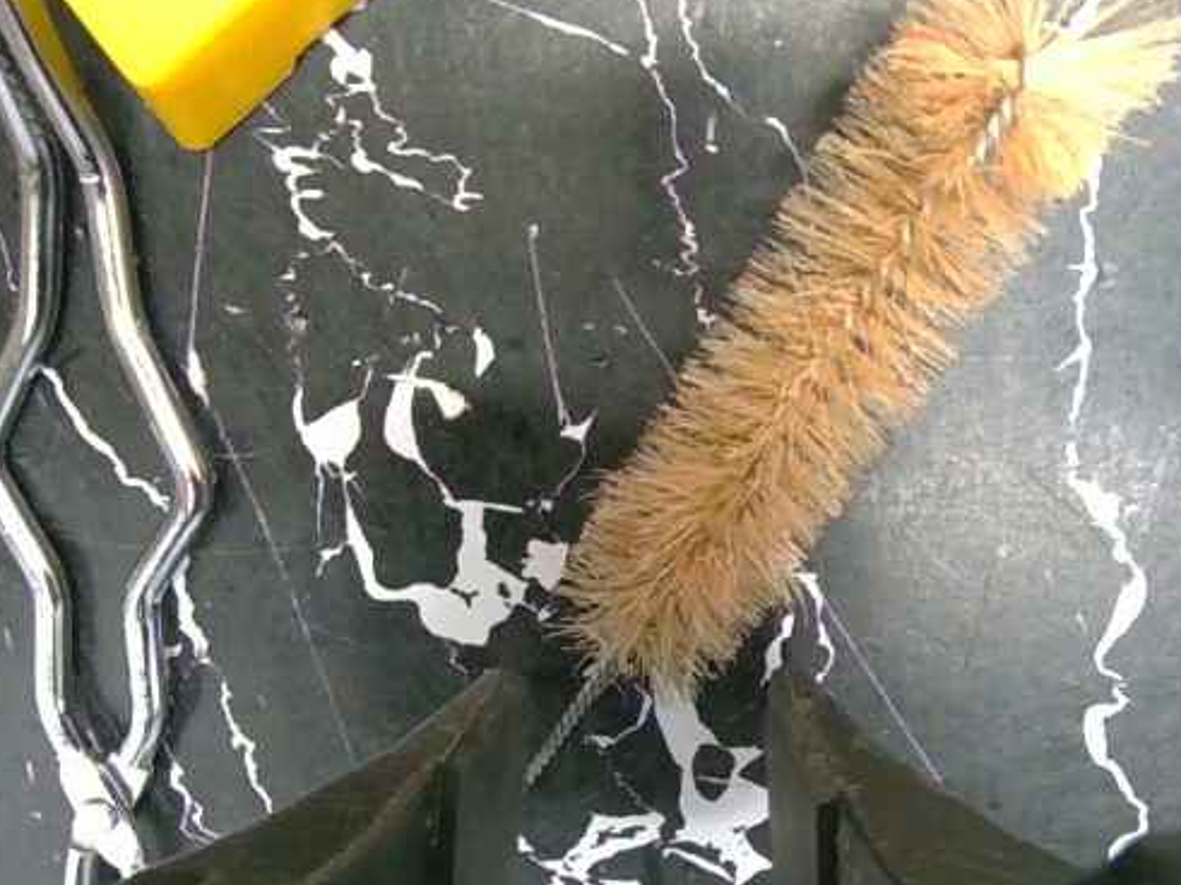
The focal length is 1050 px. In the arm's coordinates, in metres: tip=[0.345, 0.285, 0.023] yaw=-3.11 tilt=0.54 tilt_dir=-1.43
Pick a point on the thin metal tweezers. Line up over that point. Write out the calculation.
Thin metal tweezers: pixel (75, 150)
Going straight down, the gripper lands at: (646, 676)
Error right in the image ≈ -0.071 m
Error up in the image ≈ 0.072 m
Image right, in the arm's axes = (cos(yaw), sin(yaw)) = (cos(-3.11), sin(-3.11)) = (-1.000, -0.032)
Image up, in the arm's axes = (-sin(yaw), cos(yaw)) = (0.032, -1.000)
Move = error right · image right + error up · image up = -0.071 · (-1.000, -0.032) + 0.072 · (0.032, -1.000) = (0.073, -0.070) m
New position = tip + move = (0.345, 0.285) + (0.073, -0.070) = (0.418, 0.215) m
Length of the move = √(0.073² + (-0.070)²) = 0.101 m
Lined up already (within 0.02 m)? 0.101 ≥ 0.02, so no
